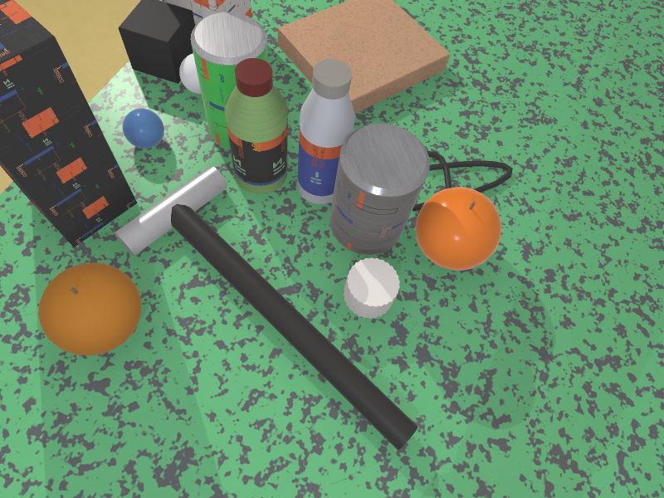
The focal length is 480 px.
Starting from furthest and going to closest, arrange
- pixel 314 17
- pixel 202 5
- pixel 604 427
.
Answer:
pixel 314 17, pixel 202 5, pixel 604 427

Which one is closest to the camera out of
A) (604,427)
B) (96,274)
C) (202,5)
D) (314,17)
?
(96,274)

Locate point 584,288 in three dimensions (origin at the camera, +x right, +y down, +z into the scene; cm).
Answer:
(24.9, 3.9, 47.5)

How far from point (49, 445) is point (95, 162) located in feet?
0.738

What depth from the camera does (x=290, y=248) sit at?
18.38 inches

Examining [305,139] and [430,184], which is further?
[430,184]

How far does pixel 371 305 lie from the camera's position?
1.358ft

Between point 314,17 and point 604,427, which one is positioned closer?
point 604,427

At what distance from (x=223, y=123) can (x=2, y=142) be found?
19.7cm

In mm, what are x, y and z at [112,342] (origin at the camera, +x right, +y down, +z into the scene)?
(-170, 72, 373)

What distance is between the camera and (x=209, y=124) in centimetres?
49.7

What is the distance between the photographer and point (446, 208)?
16.64 inches

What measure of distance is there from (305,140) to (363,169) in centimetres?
6.9

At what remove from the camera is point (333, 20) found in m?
0.585

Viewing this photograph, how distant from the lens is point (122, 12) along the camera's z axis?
63.32 inches

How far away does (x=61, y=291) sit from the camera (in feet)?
1.176

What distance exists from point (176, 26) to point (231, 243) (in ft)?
0.809

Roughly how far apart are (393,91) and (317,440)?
0.391 m

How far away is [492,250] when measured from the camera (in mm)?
431

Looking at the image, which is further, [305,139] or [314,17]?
[314,17]

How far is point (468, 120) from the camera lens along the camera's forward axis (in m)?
0.564

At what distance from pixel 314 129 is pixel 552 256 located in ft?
0.902

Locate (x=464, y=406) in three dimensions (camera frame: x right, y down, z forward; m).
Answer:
(0.113, 0.134, 0.412)
